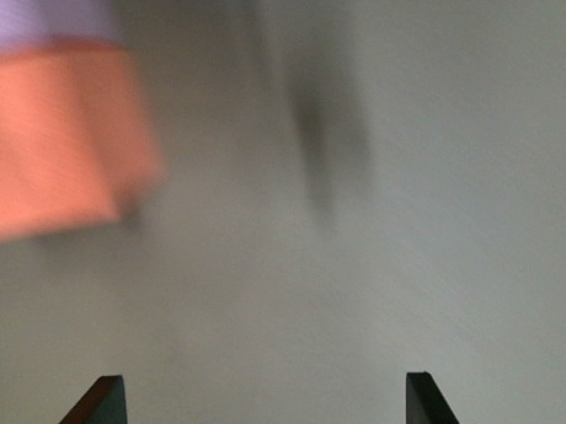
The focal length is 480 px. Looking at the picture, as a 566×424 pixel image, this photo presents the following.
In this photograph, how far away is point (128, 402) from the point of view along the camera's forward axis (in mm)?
280

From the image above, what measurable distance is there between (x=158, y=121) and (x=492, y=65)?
15.4 centimetres

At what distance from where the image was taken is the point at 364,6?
202mm

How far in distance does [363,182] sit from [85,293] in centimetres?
15.8

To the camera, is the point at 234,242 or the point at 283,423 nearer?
the point at 234,242

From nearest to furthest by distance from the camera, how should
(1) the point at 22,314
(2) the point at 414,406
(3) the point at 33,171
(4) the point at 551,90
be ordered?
(2) the point at 414,406 → (3) the point at 33,171 → (4) the point at 551,90 → (1) the point at 22,314

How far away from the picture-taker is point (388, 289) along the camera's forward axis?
24.5 centimetres

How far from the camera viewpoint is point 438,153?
0.722 ft

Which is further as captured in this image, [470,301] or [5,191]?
[470,301]

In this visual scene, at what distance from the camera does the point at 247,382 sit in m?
0.27

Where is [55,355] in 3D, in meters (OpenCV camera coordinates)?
(-0.128, 0.081, 0.273)

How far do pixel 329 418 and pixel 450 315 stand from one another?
94 millimetres

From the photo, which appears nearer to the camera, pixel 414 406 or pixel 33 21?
pixel 414 406

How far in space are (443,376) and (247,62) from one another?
0.20 m

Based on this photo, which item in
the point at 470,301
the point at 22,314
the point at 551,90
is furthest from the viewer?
the point at 22,314

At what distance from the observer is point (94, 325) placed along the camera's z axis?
26.4 cm

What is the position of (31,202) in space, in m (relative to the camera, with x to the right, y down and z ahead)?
(-0.087, -0.003, 0.167)

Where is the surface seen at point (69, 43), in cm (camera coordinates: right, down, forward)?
(-8.2, -6.5, 18.3)

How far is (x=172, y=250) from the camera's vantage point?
0.806 ft

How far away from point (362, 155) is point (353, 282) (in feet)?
0.22

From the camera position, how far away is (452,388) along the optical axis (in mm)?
263

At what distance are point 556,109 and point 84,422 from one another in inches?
8.65

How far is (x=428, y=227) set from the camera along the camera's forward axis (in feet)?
0.76
